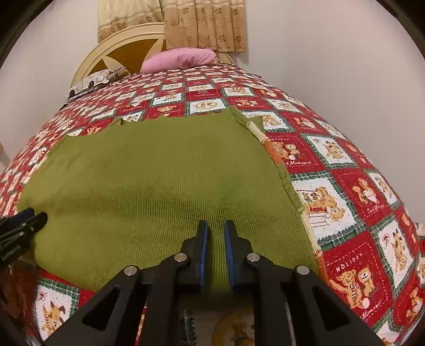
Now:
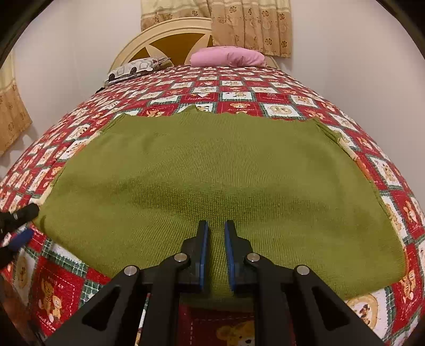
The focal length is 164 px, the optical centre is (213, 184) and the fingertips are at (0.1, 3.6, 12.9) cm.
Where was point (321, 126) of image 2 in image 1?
[235, 114]
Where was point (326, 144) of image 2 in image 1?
[237, 130]
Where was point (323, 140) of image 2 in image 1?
[234, 127]
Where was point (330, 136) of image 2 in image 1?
[240, 122]
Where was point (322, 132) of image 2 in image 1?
[234, 119]
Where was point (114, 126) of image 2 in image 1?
[57, 148]
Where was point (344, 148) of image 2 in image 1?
[253, 132]
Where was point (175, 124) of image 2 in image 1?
[98, 139]
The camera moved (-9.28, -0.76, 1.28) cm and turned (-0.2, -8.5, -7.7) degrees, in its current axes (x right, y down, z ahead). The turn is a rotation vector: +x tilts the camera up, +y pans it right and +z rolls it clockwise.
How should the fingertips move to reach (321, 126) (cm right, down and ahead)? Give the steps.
Match in image 1: (235, 114)
Lens distortion: too large to triangulate
Depth by eye ≈ 20.9 cm
Right of the camera ≈ 17.2 cm
Down from the camera ≈ -9.2 cm
Offset = (right, down, depth) − fingertips = (17.2, -9.2, 20.9) − (0.1, 3.6, 12.9) = (17.1, -12.8, 8.0) cm
Between the fingers? no
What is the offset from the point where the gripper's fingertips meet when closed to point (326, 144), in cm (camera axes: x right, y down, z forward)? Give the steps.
Match in image 1: (237, 130)
Lens distortion: too large to triangulate
Depth by eye ≈ 17.5 cm
Right of the camera ≈ 15.0 cm
Down from the camera ≈ -5.4 cm
Offset = (right, down, depth) − fingertips = (15.0, -5.4, 17.5) − (0.1, 3.6, 12.9) = (14.9, -9.0, 4.6) cm
Between the fingers? no
